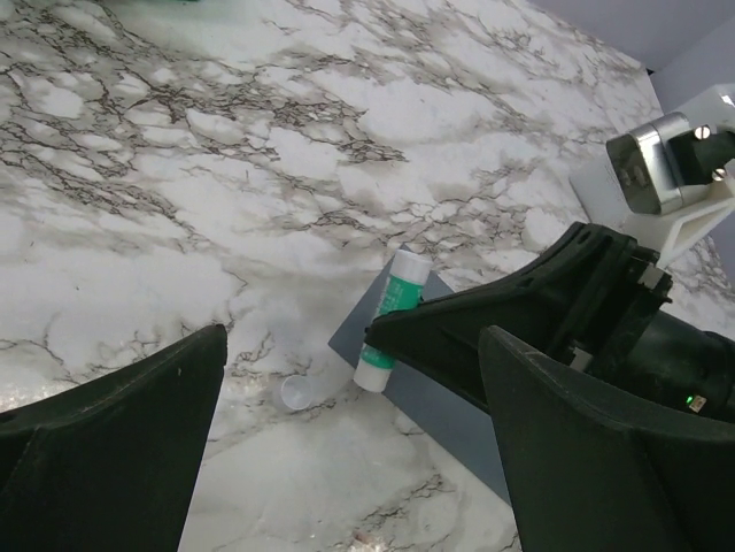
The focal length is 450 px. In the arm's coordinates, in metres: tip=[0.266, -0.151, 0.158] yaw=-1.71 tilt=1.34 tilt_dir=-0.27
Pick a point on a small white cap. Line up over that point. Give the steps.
Small white cap: at (371, 378)
Spot straight below the gripper: (238, 403)
Offset right in the picture ≈ 0.051 m
Offset up in the picture ≈ 0.007 m
Picture right, in the arm's axes = (cos(yaw), sin(yaw)) = (cos(-1.71), sin(-1.71)) = (-0.139, -0.990)
Picture up, in the arm's axes = (-sin(yaw), cos(yaw)) = (0.990, -0.139)
Move = offset right · picture right + offset up · picture up = 0.051 · (-0.139, -0.990) + 0.007 · (0.990, -0.139) = (0.000, -0.051) m
New position = tip + move = (0.266, -0.151) + (0.000, -0.051) = (0.266, -0.202) m
Length of the move = √(0.000² + (-0.051)²) = 0.051 m
Lined up before moving (within 0.02 m)? 0.051 ≥ 0.02, so no
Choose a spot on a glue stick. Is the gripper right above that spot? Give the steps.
Glue stick: at (409, 269)
Spot straight below the gripper: (238, 403)
Offset right in the picture ≈ 0.050 m
Offset up in the picture ≈ 0.053 m
Picture right, in the arm's axes = (cos(yaw), sin(yaw)) = (cos(-1.71), sin(-1.71)) = (-0.139, -0.990)
Picture up, in the arm's axes = (-sin(yaw), cos(yaw)) = (0.990, -0.139)
Move = offset right · picture right + offset up · picture up = 0.050 · (-0.139, -0.990) + 0.053 · (0.990, -0.139) = (0.046, -0.057) m
New position = tip + move = (0.266, -0.151) + (0.046, -0.057) = (0.312, -0.208) m
Length of the move = √(0.046² + (-0.057)²) = 0.073 m
Lined up (within 0.02 m)? 0.073 ≥ 0.02, so no
